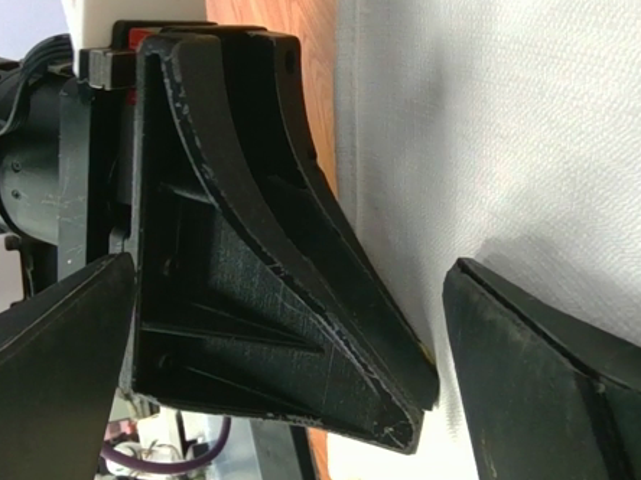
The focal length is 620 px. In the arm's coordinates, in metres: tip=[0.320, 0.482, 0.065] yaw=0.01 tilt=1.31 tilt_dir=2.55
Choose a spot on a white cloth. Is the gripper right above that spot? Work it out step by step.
White cloth: pixel (622, 80)
Spot straight below the gripper: (285, 265)
Gap right in the picture ≈ 0.047 m
Gap up in the picture ≈ 0.048 m
Picture right, in the arm's axes = (cos(yaw), sin(yaw)) = (cos(0.01), sin(0.01)) = (1.000, 0.010)
Picture up, in the arm's axes = (-sin(yaw), cos(yaw)) = (-0.010, 1.000)
Move = gap right × picture right + gap up × picture up = 0.047 × (1.000, 0.010) + 0.048 × (-0.010, 1.000) = (0.047, 0.048) m
Target = tip + move = (0.320, 0.482) + (0.047, 0.048) = (0.367, 0.530) m
Distance to move = √(0.047² + 0.048²) = 0.067 m
Lined up (within 0.02 m)? 0.067 ≥ 0.02, so no
